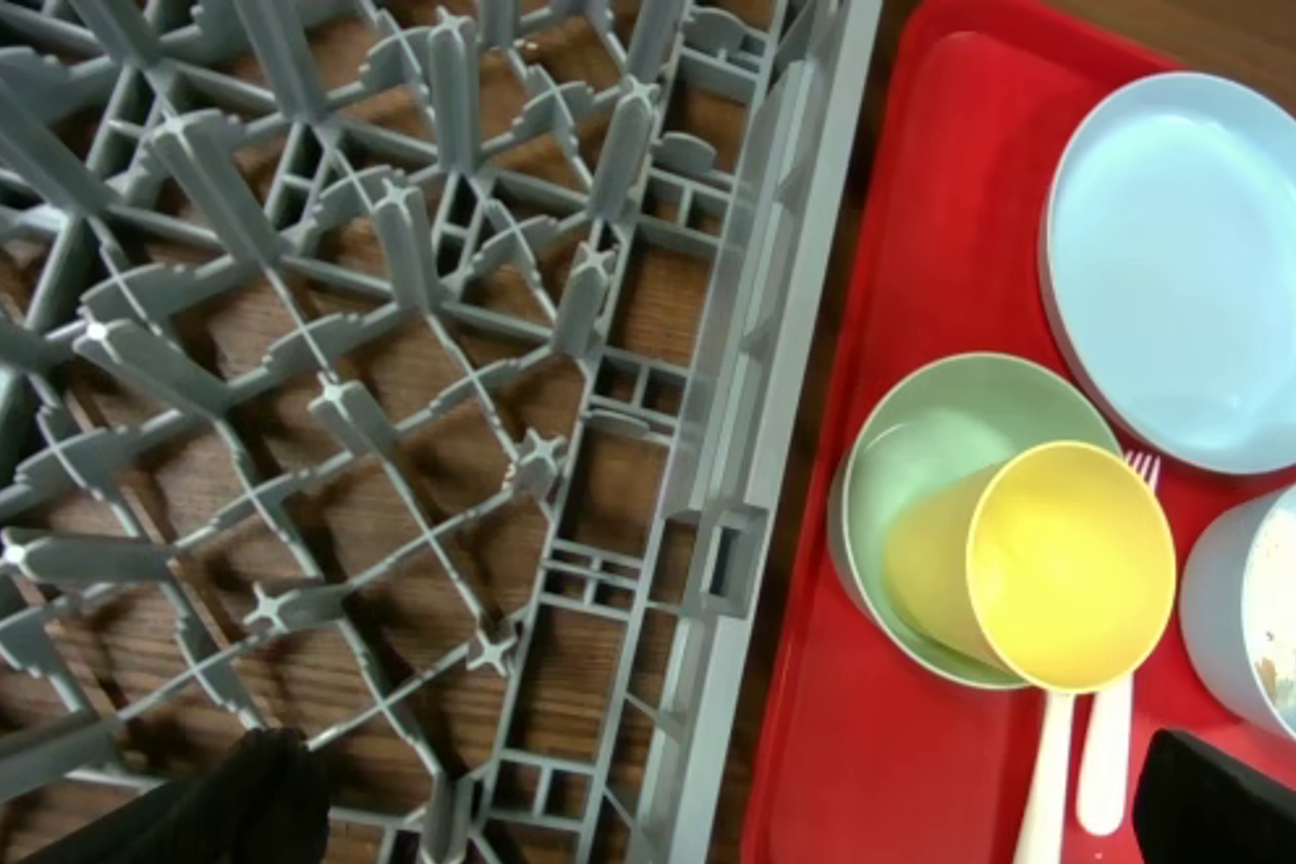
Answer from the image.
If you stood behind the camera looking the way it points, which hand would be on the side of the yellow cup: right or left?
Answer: right
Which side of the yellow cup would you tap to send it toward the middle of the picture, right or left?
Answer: right
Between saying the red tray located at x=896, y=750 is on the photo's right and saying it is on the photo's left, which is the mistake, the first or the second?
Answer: the second
